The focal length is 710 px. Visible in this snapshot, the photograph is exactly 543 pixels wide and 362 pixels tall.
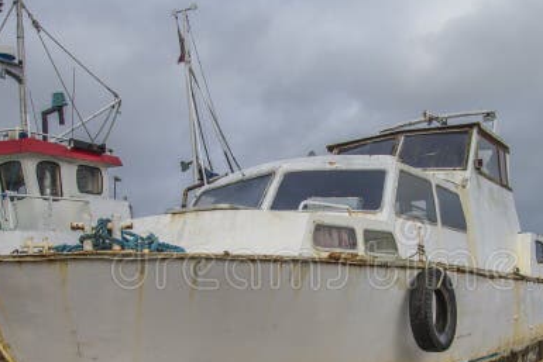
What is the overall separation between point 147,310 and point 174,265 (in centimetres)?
38

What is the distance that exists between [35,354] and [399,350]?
2829 mm

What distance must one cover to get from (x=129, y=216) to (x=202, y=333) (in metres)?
8.32

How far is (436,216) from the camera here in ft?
23.3

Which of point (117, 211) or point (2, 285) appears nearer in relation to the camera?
point (2, 285)

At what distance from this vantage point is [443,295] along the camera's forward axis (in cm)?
597

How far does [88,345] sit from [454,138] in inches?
201

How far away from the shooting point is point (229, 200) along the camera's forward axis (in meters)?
7.05

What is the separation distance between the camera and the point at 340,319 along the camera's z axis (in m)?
5.22

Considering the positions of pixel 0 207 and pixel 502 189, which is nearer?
pixel 502 189

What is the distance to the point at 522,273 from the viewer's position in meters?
8.36

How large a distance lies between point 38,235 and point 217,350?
18.7 ft

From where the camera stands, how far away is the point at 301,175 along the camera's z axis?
22.0ft

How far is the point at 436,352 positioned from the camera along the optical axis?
6.13m

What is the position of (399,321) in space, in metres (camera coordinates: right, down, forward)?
(1.05, 1.16, 5.72)

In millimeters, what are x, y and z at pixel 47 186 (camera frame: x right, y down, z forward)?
(-3604, 116, 11892)

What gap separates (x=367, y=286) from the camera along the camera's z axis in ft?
17.7

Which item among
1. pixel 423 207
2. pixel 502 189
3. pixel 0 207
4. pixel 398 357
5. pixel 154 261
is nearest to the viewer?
pixel 154 261

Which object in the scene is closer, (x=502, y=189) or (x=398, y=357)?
(x=398, y=357)

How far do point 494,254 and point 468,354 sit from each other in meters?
1.74

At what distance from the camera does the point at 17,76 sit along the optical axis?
45.1 ft

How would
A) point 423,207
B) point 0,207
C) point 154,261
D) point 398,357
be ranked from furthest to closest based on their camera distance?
point 0,207 > point 423,207 > point 398,357 > point 154,261

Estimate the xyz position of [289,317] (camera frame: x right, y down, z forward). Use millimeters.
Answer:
(131, 971, 5000)
